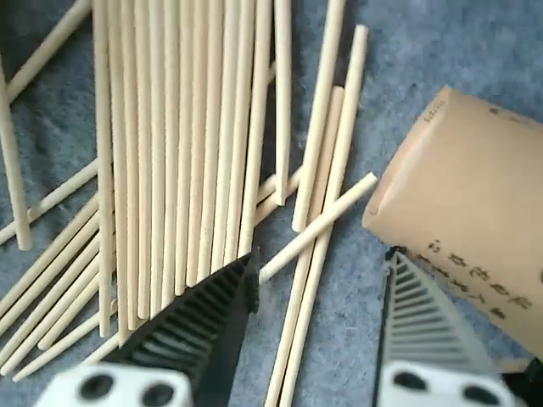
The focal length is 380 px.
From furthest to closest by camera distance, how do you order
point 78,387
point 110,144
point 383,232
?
point 110,144 > point 383,232 > point 78,387

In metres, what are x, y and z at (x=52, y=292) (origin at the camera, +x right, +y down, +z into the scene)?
(-0.112, 0.046, 0.196)

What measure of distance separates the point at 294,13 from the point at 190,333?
0.119 metres

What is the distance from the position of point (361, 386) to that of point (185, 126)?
0.148m

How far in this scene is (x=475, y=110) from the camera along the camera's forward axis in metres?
0.121

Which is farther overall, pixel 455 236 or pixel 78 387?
pixel 455 236

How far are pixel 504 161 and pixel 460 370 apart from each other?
0.221 ft

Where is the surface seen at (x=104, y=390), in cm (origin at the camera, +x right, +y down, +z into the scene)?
(-3.2, 3.6, 7.3)

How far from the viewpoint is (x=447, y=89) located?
128mm

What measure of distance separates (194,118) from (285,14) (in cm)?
5.3

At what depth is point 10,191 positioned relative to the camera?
0.174 m

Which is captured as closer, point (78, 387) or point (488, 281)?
point (78, 387)

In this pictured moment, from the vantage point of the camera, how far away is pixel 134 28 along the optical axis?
0.152 metres

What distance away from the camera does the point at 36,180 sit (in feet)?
0.596

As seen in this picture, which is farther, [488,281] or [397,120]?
[397,120]

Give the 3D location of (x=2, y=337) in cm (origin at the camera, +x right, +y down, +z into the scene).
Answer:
(-15.1, 7.5, 21.4)

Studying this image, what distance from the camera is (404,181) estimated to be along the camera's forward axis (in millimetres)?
127

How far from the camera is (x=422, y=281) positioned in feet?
0.352

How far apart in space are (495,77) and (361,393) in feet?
0.499

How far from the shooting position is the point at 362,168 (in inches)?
6.23

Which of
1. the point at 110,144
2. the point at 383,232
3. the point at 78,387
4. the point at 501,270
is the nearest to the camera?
the point at 78,387

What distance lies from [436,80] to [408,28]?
2.2 centimetres

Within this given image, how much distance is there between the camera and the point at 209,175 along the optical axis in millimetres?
162
